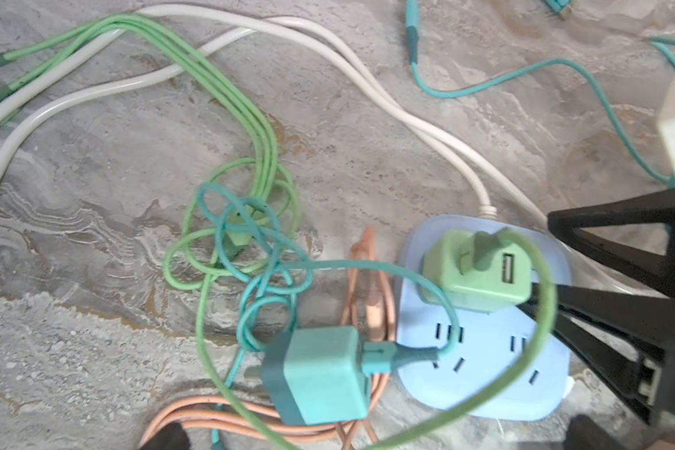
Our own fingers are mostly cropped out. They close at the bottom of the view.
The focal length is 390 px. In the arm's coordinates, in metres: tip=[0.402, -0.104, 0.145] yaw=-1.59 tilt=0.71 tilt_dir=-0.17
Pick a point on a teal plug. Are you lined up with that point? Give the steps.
Teal plug: at (318, 378)
Spot straight below the gripper: (349, 385)
Error right in the image ≈ -0.014 m
Error up in the image ≈ 0.003 m
Image right, in the arm's axes = (cos(yaw), sin(yaw)) = (cos(-1.59), sin(-1.59)) = (-0.019, -1.000)
Image up, in the arm's axes = (-sin(yaw), cos(yaw)) = (1.000, -0.019)
Move = error right × image right + error up × image up = -0.014 × (-0.019, -1.000) + 0.003 × (1.000, -0.019) = (0.003, 0.014) m
Target = tip + move = (0.402, -0.104) + (0.003, 0.014) = (0.405, -0.090) m
Length of the move = √(0.003² + 0.014²) = 0.014 m
Lined up (within 0.02 m)? 0.014 < 0.02, so yes
